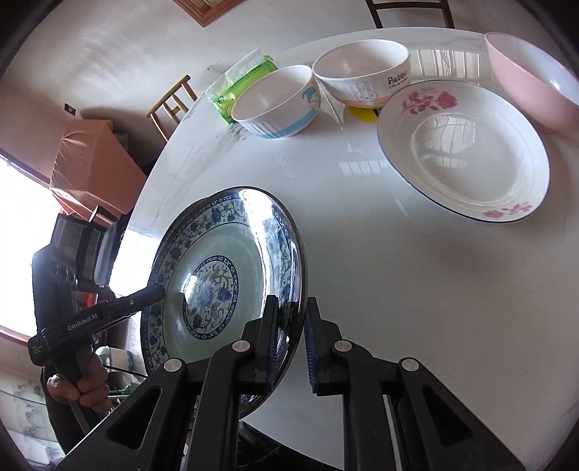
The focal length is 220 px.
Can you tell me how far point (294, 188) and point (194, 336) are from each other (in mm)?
172

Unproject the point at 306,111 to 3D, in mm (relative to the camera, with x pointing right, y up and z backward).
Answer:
(20, 147, -212)

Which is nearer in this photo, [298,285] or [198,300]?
[298,285]

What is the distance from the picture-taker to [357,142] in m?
0.21

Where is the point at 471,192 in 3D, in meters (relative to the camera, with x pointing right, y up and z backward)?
(0.145, 0.043, -0.130)

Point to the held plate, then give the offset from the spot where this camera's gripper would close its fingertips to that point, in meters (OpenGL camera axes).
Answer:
(224, 275), offset (-0.052, 0.013, -0.045)

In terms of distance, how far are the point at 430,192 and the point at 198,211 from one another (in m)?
0.20

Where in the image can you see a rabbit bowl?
(362, 73)

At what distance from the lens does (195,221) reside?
204mm

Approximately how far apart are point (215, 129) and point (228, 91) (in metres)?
0.10

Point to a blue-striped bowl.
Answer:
[278,101]

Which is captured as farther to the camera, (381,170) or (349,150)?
(349,150)

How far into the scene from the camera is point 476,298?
0.11m

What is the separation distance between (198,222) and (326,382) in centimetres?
18.5

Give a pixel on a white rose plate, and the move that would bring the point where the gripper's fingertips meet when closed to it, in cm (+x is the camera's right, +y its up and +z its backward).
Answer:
(463, 152), offset (15.4, 12.0, -1.1)

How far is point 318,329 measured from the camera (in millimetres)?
90

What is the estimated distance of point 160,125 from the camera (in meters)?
1.11

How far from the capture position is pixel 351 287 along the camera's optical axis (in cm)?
16.4

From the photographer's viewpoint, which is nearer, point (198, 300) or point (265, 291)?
point (265, 291)

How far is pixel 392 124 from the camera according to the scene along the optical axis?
0.17 meters

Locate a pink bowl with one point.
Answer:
[532, 79]

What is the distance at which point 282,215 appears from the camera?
0.14 meters
